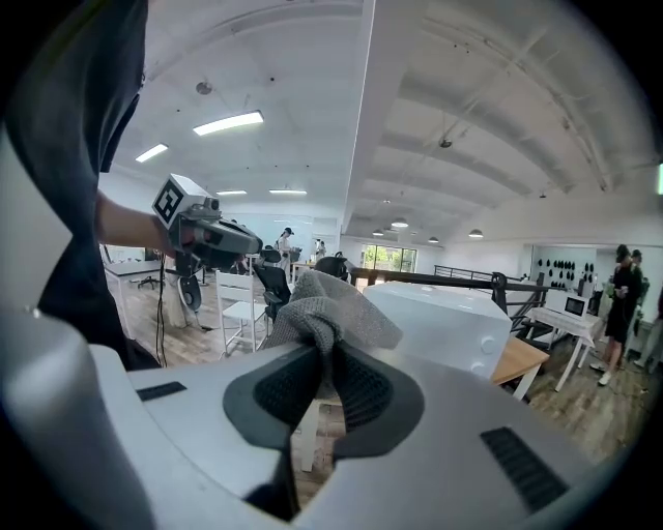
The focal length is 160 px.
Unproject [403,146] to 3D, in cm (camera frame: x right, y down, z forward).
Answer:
(166.9, -268.7, 291.6)

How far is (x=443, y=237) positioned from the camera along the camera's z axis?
618.5 centimetres

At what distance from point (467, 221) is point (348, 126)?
20.382 ft

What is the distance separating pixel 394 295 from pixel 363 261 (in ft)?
19.66

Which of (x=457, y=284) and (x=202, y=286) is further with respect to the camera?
(x=202, y=286)

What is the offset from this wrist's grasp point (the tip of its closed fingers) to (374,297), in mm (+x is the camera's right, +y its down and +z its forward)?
(154, 63, 405)

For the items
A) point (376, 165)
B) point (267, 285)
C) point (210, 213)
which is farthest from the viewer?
point (376, 165)

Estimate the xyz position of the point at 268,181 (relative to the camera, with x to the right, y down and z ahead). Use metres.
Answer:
(-2.252, -2.975, 5.112)

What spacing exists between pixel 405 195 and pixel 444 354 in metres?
5.98

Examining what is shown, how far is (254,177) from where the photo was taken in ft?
16.07

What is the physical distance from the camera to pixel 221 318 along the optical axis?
4.254ft

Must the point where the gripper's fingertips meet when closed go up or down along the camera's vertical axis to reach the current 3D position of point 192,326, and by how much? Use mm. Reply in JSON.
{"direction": "down", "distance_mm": 780}

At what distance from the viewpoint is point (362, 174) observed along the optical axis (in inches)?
73.33

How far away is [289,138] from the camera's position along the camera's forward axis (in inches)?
119.52

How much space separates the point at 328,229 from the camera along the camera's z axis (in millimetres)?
5808

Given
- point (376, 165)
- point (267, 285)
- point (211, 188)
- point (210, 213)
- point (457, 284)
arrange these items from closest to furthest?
point (210, 213)
point (457, 284)
point (267, 285)
point (376, 165)
point (211, 188)

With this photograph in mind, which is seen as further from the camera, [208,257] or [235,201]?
[235,201]

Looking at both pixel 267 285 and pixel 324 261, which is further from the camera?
pixel 267 285

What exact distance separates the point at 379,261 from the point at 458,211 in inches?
158.24

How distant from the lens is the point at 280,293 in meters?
1.88

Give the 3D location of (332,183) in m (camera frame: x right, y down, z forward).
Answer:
(0.044, -2.784, 5.128)

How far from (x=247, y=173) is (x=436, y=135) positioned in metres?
5.61

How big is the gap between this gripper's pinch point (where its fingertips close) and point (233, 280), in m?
1.43

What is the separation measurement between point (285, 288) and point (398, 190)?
5051 millimetres

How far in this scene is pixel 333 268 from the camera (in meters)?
1.25

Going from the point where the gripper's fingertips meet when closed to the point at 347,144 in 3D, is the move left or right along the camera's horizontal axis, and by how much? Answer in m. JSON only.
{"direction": "right", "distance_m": 0.406}

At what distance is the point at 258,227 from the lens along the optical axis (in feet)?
18.52
